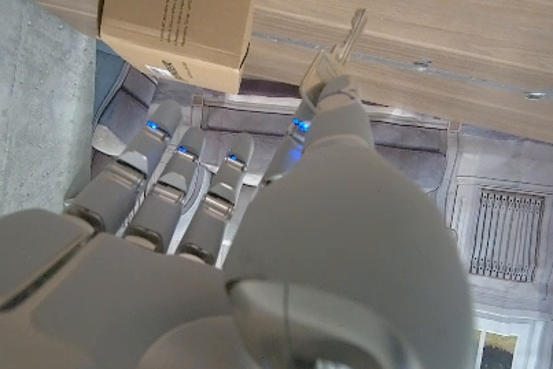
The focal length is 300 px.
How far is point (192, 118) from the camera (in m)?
0.729
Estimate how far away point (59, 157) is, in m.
0.704
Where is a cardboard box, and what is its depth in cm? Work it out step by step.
Position in the image: (176, 8)
Edge pixels: (101, 5), (249, 39)
Size in the image = √((249 − 101)² + (39 − 5)²) = 152 px
Real size ≈ 15.3 cm
Distance from the camera = focal length × real size / size in the image = 300 × 15.3 / 152 = 30.2 cm
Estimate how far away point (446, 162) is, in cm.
70.8
